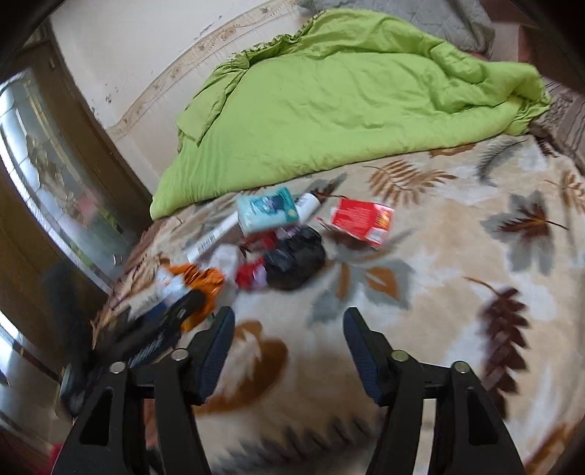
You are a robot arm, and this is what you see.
1. Please report how much more distance separates the camera from the point at 180,79 than from the point at 249,361.
about 45.5 cm
2. How far from the camera would you say the orange bag at 205,281 is?
about 21.1 cm
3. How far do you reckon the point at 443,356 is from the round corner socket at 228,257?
not in the image
